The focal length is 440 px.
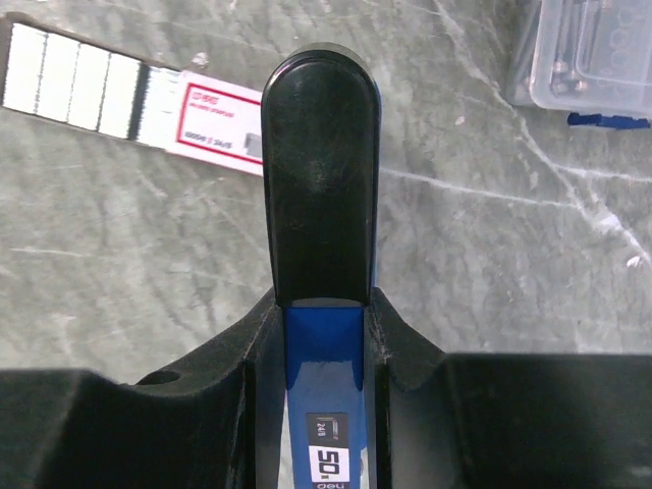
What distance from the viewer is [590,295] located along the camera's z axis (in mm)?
258

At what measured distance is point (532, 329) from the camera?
10.16 inches

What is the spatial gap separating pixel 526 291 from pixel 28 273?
0.863 ft

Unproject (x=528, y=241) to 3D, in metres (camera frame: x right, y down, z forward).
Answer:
(0.115, -0.002, 0.246)

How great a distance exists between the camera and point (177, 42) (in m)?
0.204

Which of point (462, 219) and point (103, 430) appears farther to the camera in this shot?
point (462, 219)

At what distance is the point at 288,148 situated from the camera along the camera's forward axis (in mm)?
102

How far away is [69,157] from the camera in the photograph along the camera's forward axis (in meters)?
0.210

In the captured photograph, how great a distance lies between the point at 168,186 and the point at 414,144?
12.4cm

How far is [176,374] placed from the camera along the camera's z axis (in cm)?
7.6

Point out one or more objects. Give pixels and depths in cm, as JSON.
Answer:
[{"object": "stapler", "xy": [319, 195], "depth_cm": 10.6}]

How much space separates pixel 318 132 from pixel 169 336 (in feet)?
0.563

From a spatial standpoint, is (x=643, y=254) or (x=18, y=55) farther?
(x=643, y=254)

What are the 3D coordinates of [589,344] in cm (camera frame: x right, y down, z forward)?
(16.3, 6.2, 26.5)

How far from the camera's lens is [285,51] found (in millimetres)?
210

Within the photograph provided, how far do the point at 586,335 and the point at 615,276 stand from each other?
0.131 feet

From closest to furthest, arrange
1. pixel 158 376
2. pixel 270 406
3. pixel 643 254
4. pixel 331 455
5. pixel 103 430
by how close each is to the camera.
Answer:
pixel 103 430, pixel 158 376, pixel 270 406, pixel 331 455, pixel 643 254

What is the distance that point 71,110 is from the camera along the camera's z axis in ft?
0.655
